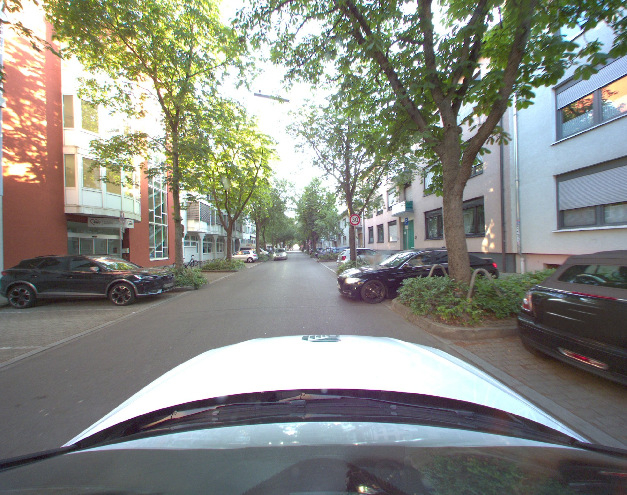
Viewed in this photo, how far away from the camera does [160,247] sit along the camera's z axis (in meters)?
21.7

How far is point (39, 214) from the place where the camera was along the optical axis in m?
10.2

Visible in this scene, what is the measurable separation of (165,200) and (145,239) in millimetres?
7255

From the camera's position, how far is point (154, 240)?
18.6m

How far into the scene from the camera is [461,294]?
457 cm

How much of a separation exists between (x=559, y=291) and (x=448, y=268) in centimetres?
203

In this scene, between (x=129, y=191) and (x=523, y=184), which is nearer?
(x=523, y=184)

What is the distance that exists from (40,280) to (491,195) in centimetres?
1689

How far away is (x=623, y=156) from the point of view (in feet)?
21.3

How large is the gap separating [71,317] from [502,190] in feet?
49.7

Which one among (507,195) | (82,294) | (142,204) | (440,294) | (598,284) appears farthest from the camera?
(142,204)

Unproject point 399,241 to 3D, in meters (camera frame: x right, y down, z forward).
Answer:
(7.11, -0.43, 20.43)

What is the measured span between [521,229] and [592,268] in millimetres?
8174

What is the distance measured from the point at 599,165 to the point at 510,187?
9.21 feet

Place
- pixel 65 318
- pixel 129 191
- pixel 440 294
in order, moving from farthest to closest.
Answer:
pixel 129 191 > pixel 65 318 > pixel 440 294

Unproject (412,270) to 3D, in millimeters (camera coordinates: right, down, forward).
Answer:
(2662, 671, 6639)

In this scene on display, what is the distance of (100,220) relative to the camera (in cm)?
1280

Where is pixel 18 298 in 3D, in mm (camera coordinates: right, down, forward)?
(-8684, 1495, 6805)

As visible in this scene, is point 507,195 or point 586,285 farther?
point 507,195

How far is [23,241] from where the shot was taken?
376 inches

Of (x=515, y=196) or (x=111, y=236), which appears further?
(x=111, y=236)

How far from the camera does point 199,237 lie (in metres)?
26.4

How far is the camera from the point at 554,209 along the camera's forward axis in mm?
8184
